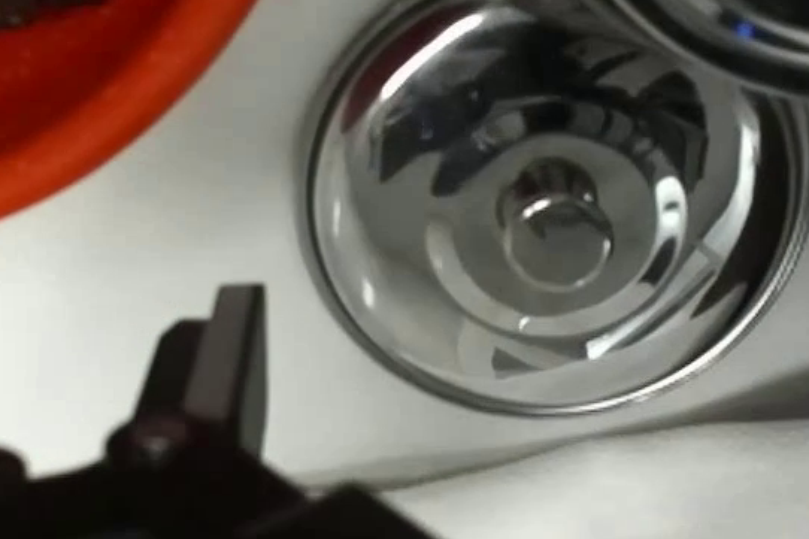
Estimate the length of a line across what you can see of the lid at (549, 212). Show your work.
Real size ≈ 8.7 cm
Endpoints: (331, 82), (745, 329)
Apparent size = √((745 − 331)² + (329 − 82)²) = 482 px
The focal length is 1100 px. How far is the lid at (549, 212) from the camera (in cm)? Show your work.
Depth = focal length × real size / apparent size = 1100 × 8.7 / 482 = 19.9 cm
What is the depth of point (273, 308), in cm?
21.1
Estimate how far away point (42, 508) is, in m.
0.11
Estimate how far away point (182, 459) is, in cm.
11.1
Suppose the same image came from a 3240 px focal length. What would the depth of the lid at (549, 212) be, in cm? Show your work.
Depth = focal length × real size / apparent size = 3240 × 8.7 / 482 = 58.5 cm
